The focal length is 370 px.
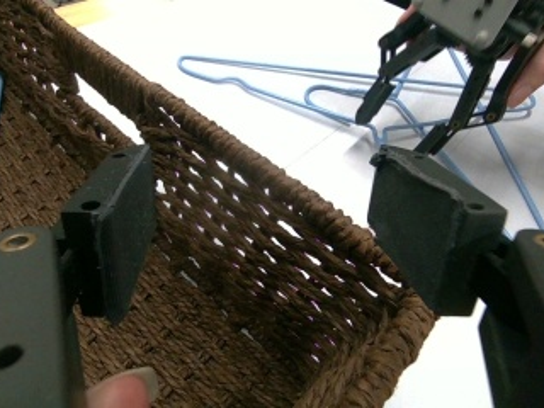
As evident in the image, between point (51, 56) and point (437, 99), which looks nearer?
point (51, 56)

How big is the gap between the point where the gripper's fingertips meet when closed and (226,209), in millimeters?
65

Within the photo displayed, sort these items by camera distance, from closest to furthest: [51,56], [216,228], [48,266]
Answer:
[48,266] → [216,228] → [51,56]

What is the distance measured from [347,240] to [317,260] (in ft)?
0.075

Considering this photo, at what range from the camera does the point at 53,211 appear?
0.239m

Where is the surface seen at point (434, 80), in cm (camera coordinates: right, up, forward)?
(19.1, 14.6, 45.4)

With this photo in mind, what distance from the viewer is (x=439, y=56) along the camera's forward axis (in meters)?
0.494

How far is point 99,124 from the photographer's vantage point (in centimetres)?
22.2

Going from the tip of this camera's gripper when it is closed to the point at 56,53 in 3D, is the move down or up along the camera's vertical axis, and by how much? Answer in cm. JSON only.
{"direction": "up", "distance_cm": 8.6}

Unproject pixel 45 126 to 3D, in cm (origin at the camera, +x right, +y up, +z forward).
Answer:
(-18.8, 6.4, 28.9)

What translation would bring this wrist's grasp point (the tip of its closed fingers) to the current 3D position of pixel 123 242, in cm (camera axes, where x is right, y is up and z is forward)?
(-2.9, -1.3, -2.7)

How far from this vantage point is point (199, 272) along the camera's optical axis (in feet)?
0.741

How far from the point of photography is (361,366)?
0.106 m

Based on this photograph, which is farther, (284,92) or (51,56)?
(284,92)

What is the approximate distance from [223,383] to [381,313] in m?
0.107

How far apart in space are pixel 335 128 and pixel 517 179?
0.171 meters

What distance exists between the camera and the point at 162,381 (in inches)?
7.39

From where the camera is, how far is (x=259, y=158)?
0.144m

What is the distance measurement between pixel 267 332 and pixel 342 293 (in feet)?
0.252

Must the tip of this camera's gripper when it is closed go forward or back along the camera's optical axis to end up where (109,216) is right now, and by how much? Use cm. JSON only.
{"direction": "back", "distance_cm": 3.5}

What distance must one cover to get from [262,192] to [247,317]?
95 mm

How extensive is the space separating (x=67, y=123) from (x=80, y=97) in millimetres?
20

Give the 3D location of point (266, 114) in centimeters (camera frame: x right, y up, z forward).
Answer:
(-0.7, 8.6, 35.6)

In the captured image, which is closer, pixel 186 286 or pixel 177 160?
pixel 177 160

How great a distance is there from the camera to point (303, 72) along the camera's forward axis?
0.417 m

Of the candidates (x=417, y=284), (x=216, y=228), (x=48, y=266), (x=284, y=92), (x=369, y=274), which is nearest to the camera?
(x=48, y=266)

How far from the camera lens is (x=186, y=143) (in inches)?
6.70
